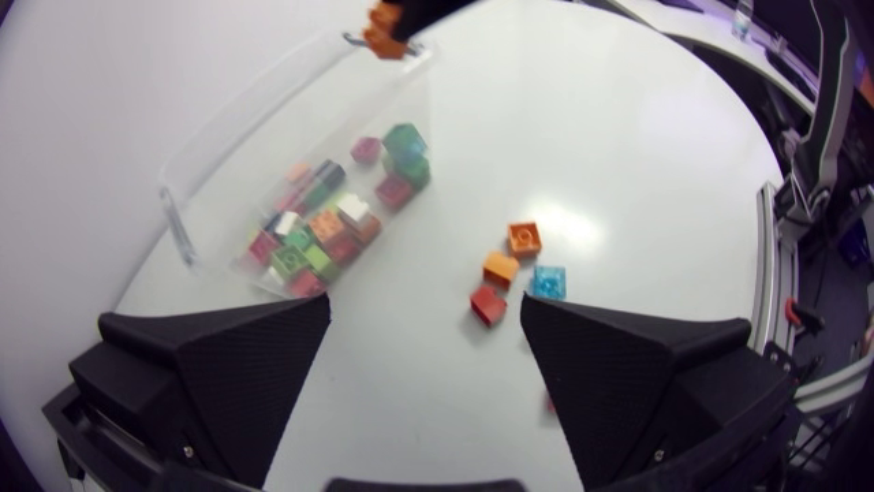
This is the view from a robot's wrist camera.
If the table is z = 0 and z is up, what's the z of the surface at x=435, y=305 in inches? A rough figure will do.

0

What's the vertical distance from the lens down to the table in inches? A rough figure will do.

12

